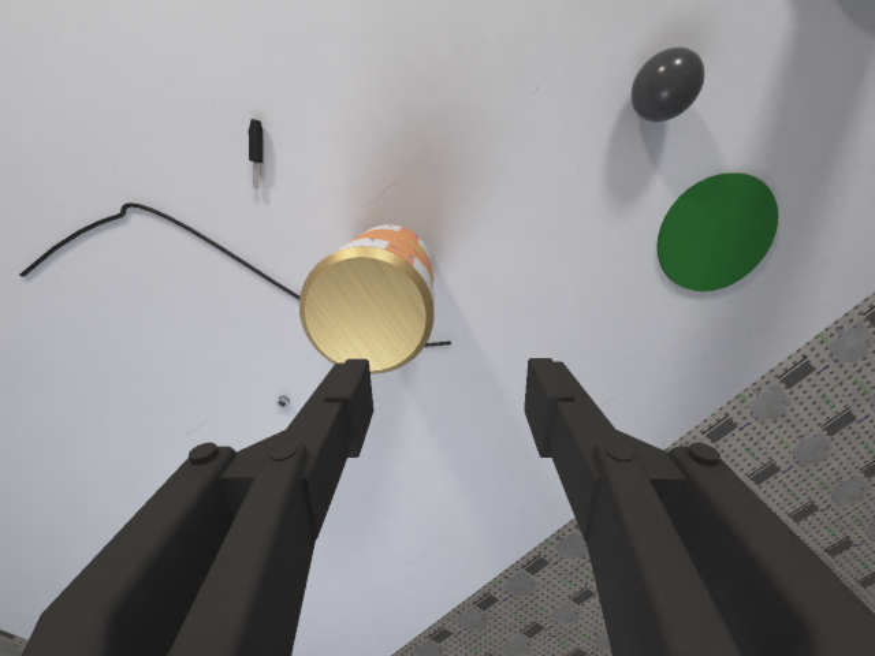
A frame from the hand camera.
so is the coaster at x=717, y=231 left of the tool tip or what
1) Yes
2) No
2
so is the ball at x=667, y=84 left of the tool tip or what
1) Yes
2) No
2
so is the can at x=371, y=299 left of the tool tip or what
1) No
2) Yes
2
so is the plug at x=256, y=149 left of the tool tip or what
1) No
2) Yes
2
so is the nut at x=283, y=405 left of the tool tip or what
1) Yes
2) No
1
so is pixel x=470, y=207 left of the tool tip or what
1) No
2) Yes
1
